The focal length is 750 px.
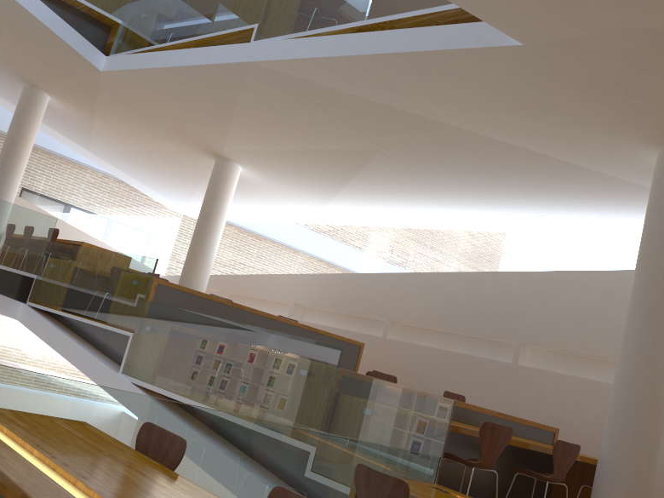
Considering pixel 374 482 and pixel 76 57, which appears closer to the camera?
pixel 374 482

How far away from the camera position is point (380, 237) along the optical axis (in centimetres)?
1153

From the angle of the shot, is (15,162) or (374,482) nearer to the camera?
(374,482)

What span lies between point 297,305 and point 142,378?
5.19 m

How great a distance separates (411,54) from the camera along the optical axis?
619 cm

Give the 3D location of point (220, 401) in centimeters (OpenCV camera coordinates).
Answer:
(-96, 131, 652)

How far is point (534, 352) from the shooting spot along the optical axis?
30.0ft

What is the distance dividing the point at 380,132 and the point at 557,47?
3293 mm

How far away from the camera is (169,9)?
9.28 meters

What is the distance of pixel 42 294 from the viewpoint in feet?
30.5

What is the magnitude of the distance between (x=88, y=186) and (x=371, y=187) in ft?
22.6

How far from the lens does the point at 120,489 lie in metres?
2.32

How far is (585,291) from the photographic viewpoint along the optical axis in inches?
340

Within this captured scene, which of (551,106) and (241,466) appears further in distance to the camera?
(551,106)

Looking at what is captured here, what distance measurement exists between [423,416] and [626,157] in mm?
3383

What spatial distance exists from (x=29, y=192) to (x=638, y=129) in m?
11.3

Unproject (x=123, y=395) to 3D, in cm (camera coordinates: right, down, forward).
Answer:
(-100, 70, 362)

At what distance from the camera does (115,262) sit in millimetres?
8354

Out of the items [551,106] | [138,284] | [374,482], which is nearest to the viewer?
[374,482]

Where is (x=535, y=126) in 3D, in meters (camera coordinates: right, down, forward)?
(1.85, -1.12, 6.88)

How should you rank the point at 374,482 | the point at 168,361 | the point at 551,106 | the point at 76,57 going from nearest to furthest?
the point at 374,482, the point at 551,106, the point at 168,361, the point at 76,57

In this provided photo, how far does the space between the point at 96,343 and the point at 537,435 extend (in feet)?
16.0

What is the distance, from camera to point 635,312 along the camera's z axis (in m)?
6.14
